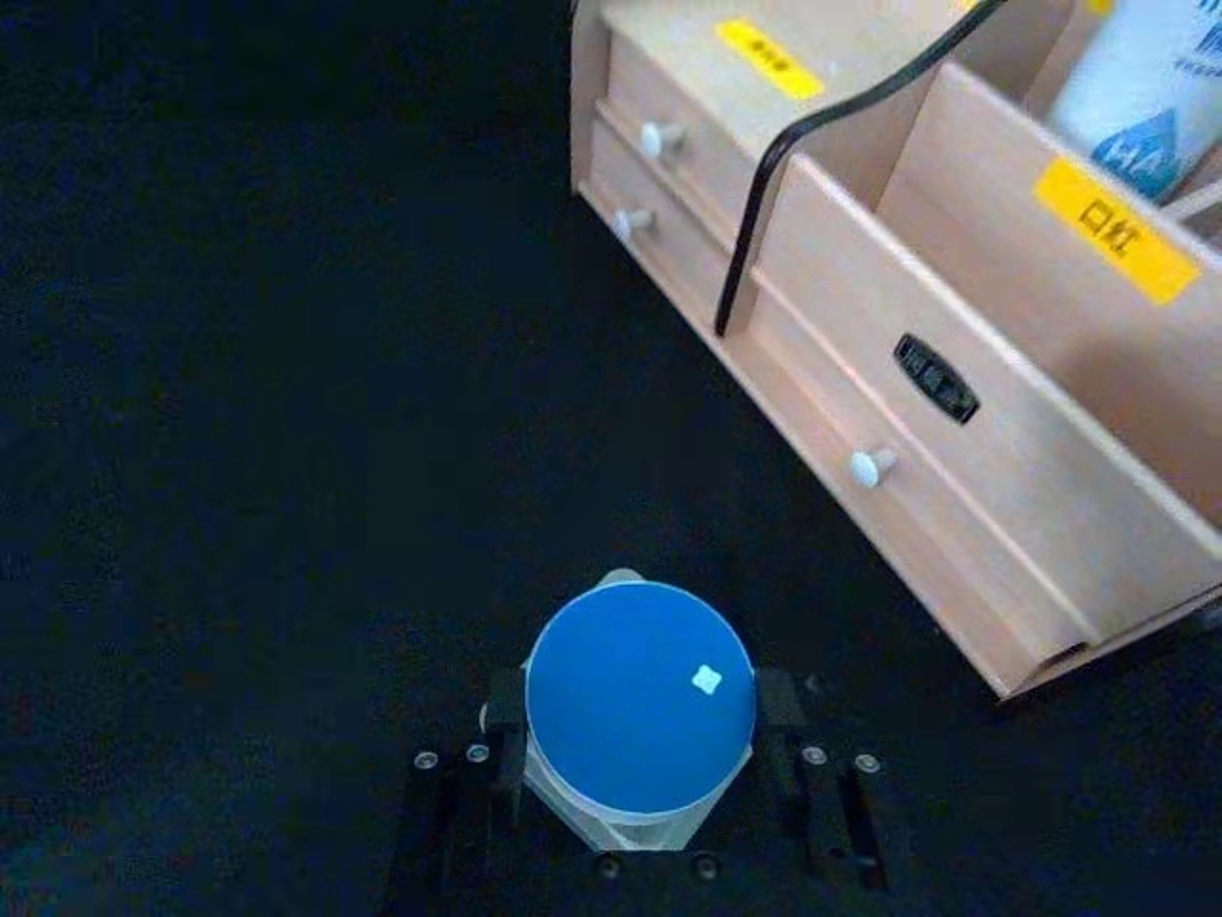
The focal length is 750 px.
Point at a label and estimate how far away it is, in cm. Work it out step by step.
Location: (1089, 209)
Opposite edges: (1045, 170), (1182, 289)
Span in pixels = sqrt((1182 - 1045)^2 + (289 - 170)^2) = 181 px
Actual span: about 5.0 cm
Depth = focal length * actual span / span in pixels = 750 * 5.0 / 181 = 20.7 cm
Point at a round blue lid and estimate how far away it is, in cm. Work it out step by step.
Location: (638, 673)
Opposite edges: (640, 583), (640, 812)
Span in pixels = 812 - 583 = 229 px
Actual span: about 4.5 cm
Depth = focal length * actual span / span in pixels = 750 * 4.5 / 229 = 14.7 cm
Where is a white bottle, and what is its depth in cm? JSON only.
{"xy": [1138, 106], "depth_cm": 20.4}
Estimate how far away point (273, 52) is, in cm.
38.9
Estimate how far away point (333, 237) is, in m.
0.321
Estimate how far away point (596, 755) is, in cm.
14.8
